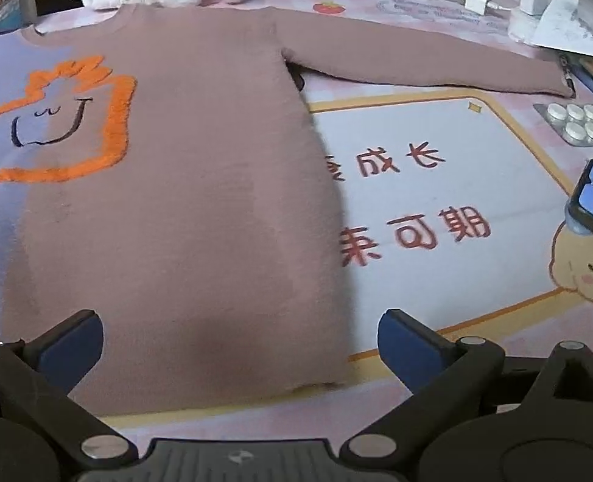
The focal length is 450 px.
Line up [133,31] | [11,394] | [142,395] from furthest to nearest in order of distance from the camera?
1. [133,31]
2. [142,395]
3. [11,394]

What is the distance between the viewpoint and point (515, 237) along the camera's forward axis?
245mm

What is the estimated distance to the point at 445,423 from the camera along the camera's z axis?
66 mm

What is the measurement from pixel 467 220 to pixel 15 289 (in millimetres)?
248

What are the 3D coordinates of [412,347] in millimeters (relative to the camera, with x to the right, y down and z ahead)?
(30, 27, 111)

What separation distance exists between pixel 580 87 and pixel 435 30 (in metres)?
0.171

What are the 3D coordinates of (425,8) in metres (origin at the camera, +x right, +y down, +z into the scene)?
(0.164, -0.276, 0.484)

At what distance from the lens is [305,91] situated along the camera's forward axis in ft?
1.108

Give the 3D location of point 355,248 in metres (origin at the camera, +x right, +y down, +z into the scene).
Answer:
(0.031, 0.004, 0.236)

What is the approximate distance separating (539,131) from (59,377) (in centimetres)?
35.8

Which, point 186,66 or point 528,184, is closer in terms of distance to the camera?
point 528,184

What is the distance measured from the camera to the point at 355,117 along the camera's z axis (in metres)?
0.316

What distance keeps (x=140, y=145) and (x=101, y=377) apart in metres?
0.158

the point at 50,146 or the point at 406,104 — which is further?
the point at 406,104

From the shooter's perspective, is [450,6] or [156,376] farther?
[450,6]

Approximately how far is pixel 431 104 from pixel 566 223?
14.2 centimetres

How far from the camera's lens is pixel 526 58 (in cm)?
39.7

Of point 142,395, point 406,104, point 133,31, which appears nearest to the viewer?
point 142,395

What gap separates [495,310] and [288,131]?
0.549 ft

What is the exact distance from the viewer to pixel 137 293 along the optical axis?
203 millimetres

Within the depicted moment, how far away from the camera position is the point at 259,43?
369 mm

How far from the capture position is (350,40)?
1.274 ft

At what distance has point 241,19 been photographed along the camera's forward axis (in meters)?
0.406
